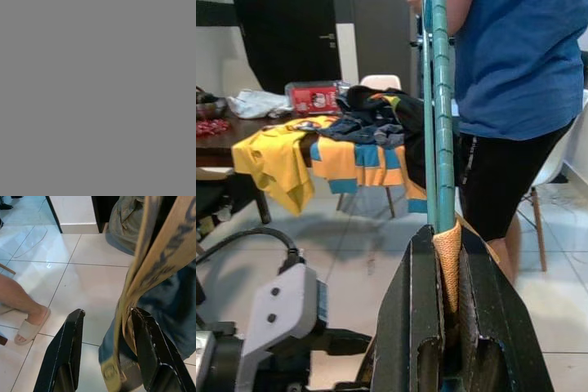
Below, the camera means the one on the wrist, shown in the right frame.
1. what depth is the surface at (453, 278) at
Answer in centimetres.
It's about 8.1 cm away.
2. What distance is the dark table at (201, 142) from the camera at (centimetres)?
Depth: 103.1 cm.
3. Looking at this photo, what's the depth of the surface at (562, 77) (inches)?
Somewhere near 26.5 in.
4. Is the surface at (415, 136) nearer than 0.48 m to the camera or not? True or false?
false
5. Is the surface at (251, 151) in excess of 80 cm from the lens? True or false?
true
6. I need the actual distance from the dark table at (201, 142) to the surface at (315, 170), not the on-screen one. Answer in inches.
Estimated: 13.6 in.
